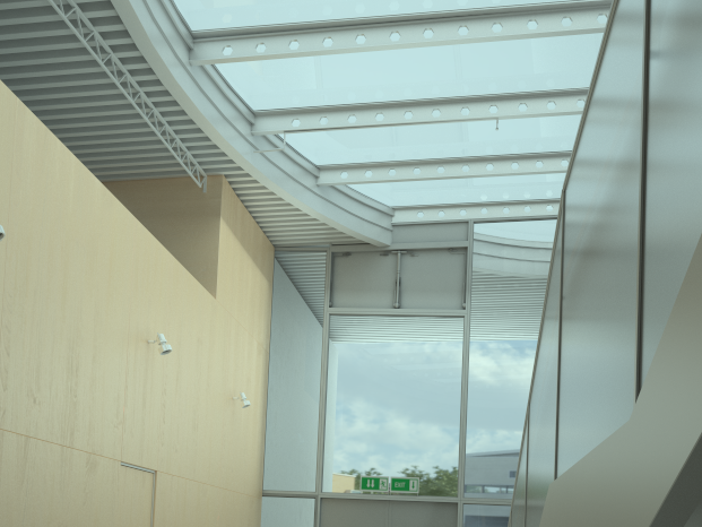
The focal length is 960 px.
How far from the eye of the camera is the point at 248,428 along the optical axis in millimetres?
12382

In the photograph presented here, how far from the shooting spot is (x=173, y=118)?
987 centimetres

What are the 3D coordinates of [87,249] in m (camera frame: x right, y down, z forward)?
(-1.95, -0.08, 7.37)

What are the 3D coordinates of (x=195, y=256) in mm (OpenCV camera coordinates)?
(-1754, -54, 11144)

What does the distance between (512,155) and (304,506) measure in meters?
5.36

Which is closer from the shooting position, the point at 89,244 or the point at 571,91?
the point at 89,244

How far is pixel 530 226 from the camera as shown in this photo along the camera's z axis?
13875 millimetres

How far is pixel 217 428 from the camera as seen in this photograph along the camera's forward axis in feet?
35.7

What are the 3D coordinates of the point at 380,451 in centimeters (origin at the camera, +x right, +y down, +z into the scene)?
(41, 259, 1319)

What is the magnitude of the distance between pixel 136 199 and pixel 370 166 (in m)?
2.95

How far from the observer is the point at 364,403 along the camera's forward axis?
44.0 feet

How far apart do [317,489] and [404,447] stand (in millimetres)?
1352

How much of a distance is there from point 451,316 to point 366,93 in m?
4.06

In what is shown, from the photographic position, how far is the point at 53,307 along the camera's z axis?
6726 mm

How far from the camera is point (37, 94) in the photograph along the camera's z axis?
9337 mm

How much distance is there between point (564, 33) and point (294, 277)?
6098mm

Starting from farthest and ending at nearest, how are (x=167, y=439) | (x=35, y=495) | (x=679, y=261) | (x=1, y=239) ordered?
1. (x=167, y=439)
2. (x=35, y=495)
3. (x=1, y=239)
4. (x=679, y=261)

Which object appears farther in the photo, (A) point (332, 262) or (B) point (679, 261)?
(A) point (332, 262)

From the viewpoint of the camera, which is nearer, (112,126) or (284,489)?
(112,126)

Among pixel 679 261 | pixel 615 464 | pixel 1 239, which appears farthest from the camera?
pixel 1 239

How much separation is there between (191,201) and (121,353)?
364 cm

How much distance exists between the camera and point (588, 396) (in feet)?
7.79

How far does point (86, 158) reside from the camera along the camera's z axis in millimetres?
10831
